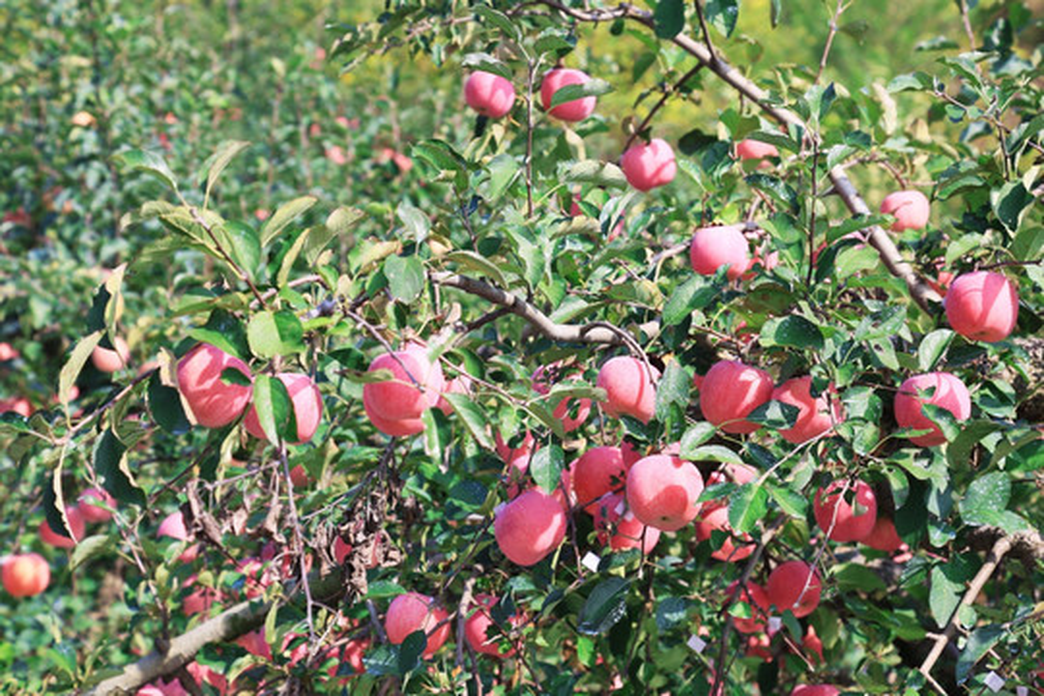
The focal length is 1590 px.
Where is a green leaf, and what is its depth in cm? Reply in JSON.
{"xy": [116, 470], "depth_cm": 156.4}
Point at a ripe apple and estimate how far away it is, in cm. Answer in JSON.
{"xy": [211, 385], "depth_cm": 151.5}
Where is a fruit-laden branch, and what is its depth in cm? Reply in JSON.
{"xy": [538, 316], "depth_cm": 170.4}
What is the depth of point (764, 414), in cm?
168.4
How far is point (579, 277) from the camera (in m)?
1.935
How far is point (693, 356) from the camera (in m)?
1.943
